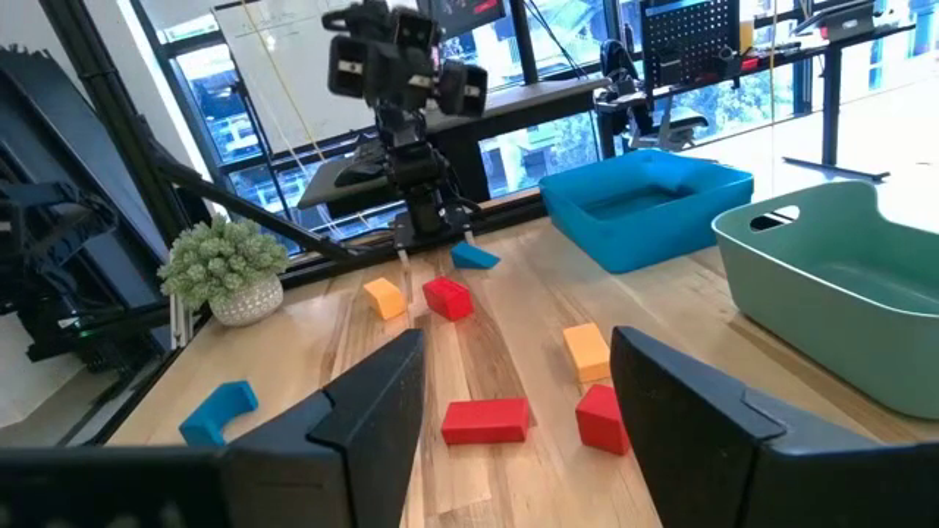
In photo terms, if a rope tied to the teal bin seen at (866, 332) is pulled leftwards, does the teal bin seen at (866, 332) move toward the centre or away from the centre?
Toward the centre.
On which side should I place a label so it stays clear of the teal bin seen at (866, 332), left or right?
Left.
